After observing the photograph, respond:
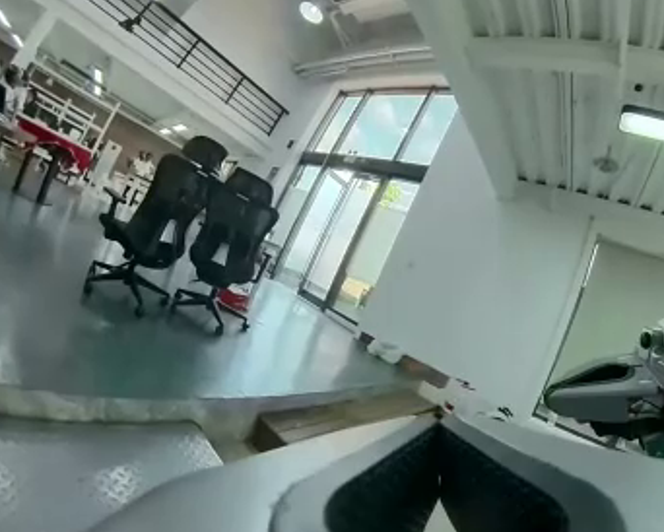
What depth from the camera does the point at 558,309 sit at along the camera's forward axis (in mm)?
2313

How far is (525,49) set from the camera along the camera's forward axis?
1.273 metres

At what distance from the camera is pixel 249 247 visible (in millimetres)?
2206

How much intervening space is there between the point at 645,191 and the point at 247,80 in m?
7.515

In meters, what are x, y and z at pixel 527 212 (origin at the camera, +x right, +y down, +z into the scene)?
(2.140, -0.638, 2.773)

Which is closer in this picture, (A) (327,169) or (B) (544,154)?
(B) (544,154)

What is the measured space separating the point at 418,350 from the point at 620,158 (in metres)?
2.887

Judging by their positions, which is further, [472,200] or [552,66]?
[472,200]

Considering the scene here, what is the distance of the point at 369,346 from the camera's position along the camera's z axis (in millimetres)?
3537

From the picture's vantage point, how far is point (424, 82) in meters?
4.778

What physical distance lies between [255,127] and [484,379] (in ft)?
22.539

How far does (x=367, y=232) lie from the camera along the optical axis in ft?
15.593

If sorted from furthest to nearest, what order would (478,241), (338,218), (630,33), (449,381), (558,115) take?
(338,218)
(478,241)
(449,381)
(558,115)
(630,33)

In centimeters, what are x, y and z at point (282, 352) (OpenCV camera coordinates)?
(-40.9, 67.7, 238.2)

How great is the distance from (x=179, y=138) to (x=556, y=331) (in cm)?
867.3

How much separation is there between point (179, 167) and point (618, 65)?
8.371 feet

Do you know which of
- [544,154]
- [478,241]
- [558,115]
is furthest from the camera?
[478,241]

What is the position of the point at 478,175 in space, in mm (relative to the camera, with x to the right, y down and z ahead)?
(1789, -1186, 3314)

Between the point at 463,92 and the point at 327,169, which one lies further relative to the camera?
the point at 327,169

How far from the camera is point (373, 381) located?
8.062 ft

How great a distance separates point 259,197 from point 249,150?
18.257 ft

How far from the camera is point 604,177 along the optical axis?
6.217ft

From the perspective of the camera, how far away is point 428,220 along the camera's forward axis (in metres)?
3.652
